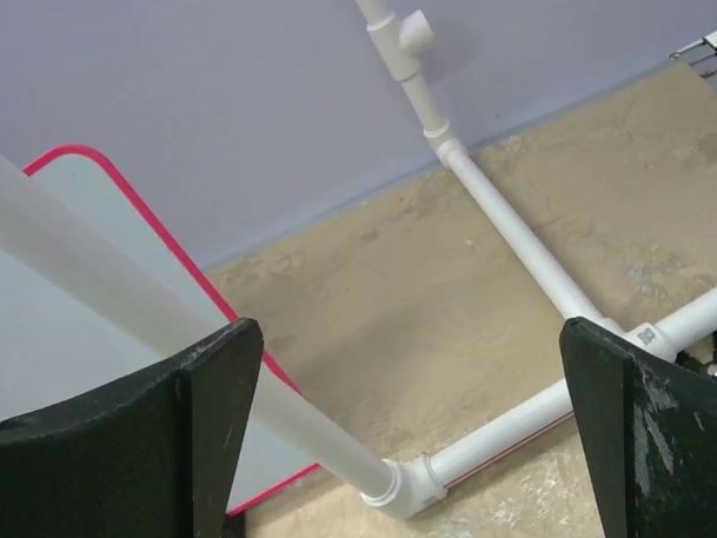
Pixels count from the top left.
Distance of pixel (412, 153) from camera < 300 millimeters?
No
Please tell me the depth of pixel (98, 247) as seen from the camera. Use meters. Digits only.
0.208
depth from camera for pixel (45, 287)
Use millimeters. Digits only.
377
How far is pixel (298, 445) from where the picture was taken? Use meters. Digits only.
0.301
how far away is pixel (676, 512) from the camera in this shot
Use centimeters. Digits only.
7.8
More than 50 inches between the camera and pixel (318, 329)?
No
